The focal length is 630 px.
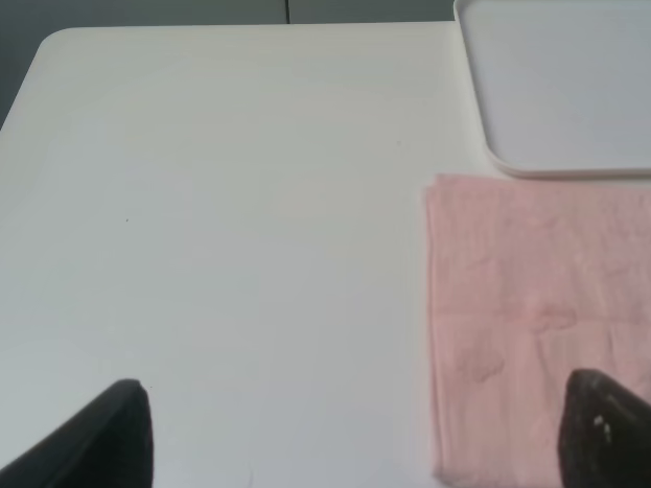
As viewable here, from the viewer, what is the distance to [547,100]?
1.911ft

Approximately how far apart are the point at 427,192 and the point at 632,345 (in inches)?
7.19

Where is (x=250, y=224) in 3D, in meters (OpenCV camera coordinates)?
(-0.058, -0.015, 0.486)

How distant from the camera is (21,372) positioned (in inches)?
15.99

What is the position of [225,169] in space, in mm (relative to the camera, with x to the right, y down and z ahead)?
(-83, -61, 522)

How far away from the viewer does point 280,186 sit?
51.1cm

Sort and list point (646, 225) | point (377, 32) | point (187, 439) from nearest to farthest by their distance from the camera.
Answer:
point (187, 439)
point (646, 225)
point (377, 32)

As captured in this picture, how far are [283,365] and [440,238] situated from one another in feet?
0.505

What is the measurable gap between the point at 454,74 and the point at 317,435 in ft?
1.234

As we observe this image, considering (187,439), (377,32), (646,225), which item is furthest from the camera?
(377,32)

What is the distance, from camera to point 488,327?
0.424 m

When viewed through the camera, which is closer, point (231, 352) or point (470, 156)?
point (231, 352)

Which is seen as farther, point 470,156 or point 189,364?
point 470,156

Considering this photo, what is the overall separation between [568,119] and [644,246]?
0.480 feet

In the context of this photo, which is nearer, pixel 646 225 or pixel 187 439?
pixel 187 439

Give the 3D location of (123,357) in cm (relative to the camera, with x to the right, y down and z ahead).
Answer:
(-13.0, 7.4, 41.3)

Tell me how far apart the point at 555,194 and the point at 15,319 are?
0.408 m

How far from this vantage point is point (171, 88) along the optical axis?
0.586 m

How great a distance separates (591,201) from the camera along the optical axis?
50.3 cm

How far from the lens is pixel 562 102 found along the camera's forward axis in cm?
58.1

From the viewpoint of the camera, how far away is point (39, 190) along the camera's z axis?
503 millimetres

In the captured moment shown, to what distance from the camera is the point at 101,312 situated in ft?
1.425

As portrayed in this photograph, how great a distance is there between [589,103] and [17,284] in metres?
0.498
